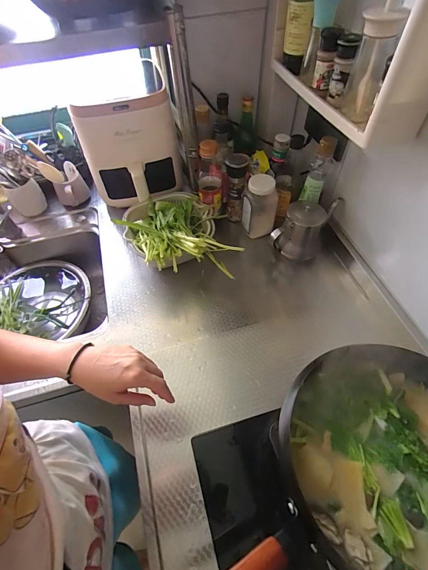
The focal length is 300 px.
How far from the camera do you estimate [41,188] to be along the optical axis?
33.89 inches

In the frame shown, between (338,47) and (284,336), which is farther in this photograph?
(284,336)

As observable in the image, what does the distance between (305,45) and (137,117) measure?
374 mm

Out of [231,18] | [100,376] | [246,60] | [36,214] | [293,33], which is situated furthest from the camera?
[36,214]

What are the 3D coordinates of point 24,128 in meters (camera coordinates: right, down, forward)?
(-0.537, -0.446, 0.822)

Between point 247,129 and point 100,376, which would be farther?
point 247,129

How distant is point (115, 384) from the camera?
37.7 cm

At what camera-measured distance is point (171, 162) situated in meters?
0.797

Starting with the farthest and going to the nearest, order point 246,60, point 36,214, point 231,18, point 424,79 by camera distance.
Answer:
point 36,214
point 246,60
point 231,18
point 424,79

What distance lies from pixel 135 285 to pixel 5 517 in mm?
506

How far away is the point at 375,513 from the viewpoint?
0.391 metres

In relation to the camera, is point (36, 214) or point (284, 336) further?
point (36, 214)

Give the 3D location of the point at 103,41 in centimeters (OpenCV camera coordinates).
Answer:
(-19.2, -42.3, 50.2)

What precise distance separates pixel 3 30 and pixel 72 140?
0.876 ft

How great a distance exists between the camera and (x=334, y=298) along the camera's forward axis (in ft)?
2.391

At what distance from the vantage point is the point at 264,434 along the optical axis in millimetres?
538

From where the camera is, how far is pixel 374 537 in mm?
378

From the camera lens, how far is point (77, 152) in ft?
2.775

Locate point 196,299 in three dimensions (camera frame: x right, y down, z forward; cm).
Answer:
(-4.3, 3.5, 70.9)

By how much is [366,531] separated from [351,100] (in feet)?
2.161

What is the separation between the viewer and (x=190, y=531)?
0.739 m

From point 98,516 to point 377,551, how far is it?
361mm

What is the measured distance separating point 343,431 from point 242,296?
35.4 cm
